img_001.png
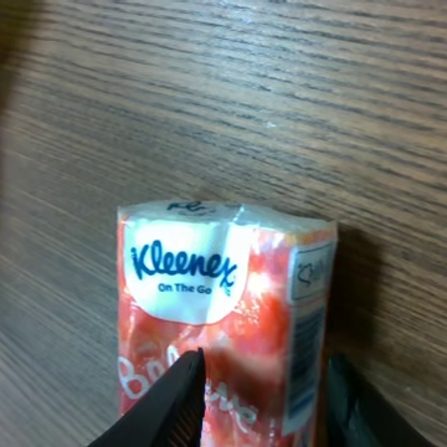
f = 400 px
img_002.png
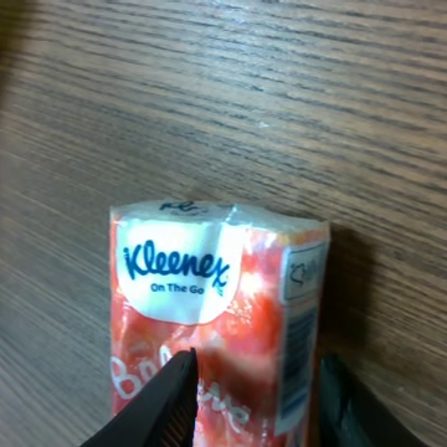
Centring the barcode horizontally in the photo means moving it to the left.
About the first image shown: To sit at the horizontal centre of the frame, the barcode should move left.
